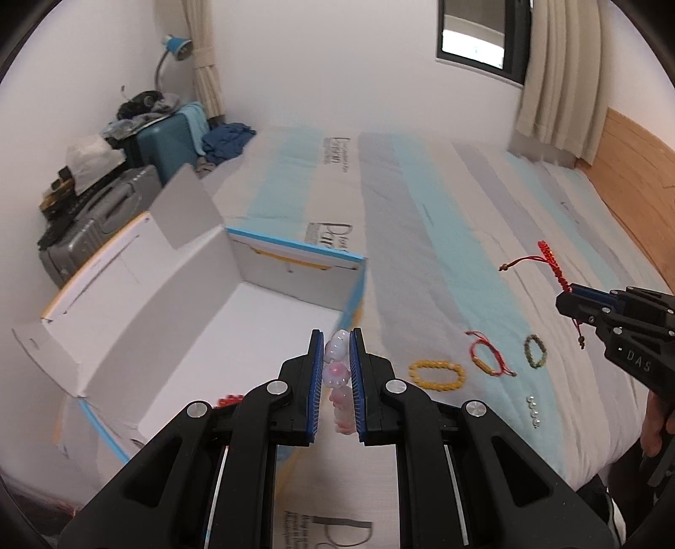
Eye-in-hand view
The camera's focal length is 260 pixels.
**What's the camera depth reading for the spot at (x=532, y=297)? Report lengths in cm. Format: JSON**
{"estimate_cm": 42.7}

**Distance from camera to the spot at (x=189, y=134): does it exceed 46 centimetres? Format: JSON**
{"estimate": true}

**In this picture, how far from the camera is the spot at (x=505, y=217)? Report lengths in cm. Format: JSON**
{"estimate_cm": 65.6}

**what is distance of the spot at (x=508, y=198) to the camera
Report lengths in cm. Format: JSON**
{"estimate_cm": 74.3}

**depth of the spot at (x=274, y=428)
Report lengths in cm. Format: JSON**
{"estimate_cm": 6.2}

